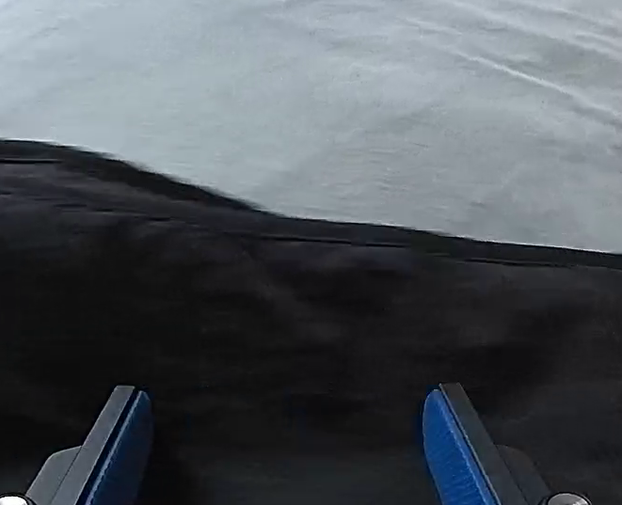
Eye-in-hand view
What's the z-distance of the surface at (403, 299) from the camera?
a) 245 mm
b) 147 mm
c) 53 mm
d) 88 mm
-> b
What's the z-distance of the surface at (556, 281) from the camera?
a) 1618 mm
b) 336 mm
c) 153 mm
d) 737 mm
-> c
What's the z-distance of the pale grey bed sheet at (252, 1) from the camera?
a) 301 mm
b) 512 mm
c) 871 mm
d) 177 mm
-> a
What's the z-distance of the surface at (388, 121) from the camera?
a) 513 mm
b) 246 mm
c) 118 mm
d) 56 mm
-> b
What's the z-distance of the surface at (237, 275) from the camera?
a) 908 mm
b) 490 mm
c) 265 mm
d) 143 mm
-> d
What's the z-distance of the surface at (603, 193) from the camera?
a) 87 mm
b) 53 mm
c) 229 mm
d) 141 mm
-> c
